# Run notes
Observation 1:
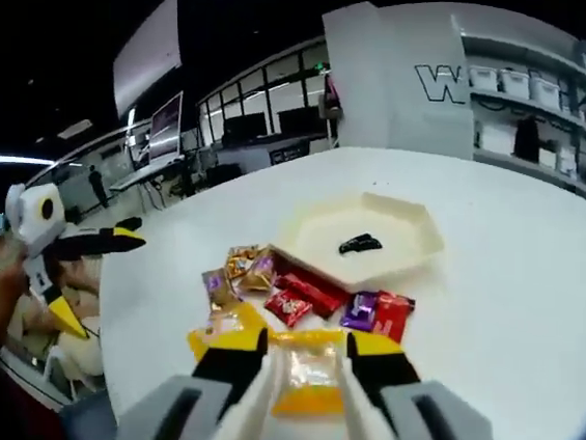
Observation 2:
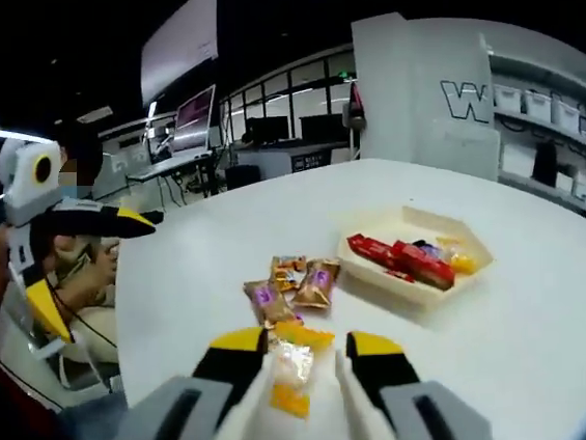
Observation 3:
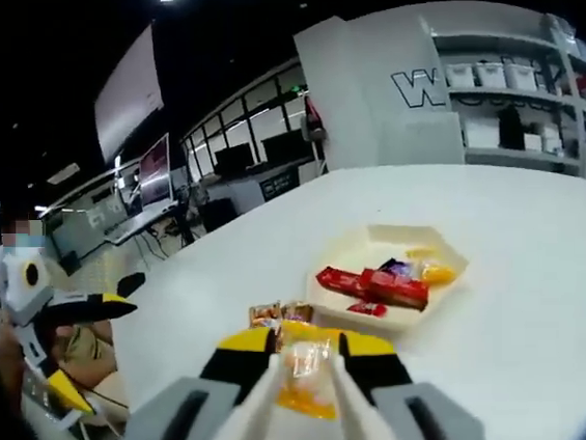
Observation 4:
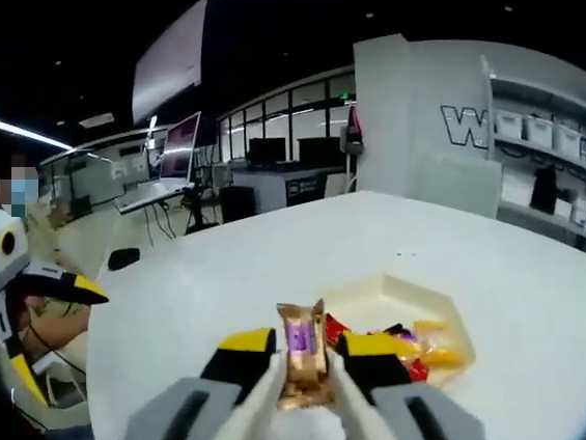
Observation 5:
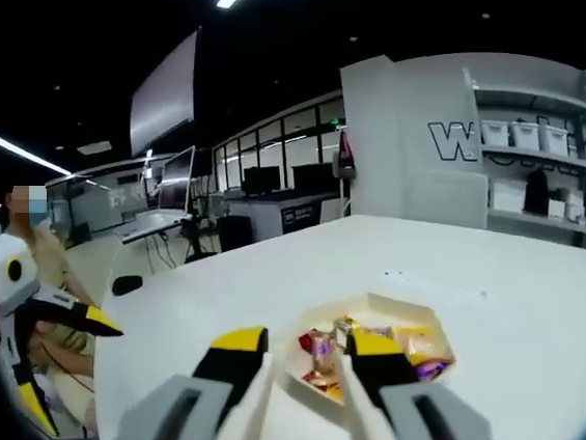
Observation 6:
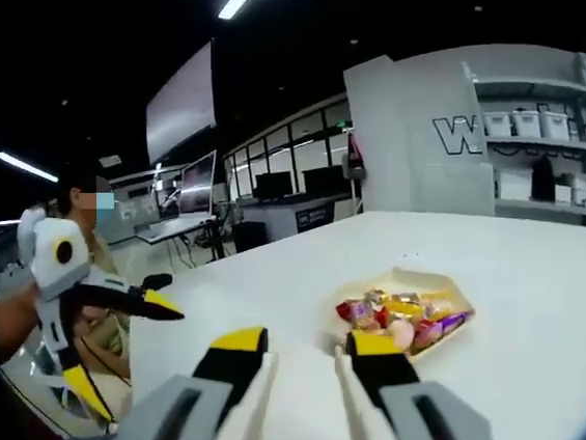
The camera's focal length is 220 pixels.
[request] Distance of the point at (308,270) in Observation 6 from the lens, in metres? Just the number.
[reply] 0.500
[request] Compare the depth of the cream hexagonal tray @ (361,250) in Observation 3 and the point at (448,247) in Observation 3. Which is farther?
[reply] cream hexagonal tray @ (361,250) in Observation 3
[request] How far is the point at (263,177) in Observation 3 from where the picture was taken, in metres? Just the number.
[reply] 2.247
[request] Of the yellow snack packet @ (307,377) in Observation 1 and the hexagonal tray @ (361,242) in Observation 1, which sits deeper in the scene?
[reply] hexagonal tray
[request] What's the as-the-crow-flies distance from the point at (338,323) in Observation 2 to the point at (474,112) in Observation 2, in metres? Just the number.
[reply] 2.659
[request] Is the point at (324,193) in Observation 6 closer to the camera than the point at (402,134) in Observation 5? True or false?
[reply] False.
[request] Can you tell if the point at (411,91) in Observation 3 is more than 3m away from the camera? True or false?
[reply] False.
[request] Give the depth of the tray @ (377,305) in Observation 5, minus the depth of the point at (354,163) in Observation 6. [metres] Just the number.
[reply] -2.235
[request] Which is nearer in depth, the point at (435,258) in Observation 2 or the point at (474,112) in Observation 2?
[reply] point at (435,258) in Observation 2
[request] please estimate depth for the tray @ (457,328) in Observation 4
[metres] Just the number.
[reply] 0.180
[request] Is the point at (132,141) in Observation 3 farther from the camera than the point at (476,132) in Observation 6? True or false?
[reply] False.
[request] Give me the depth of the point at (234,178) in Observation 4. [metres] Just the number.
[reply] 2.892
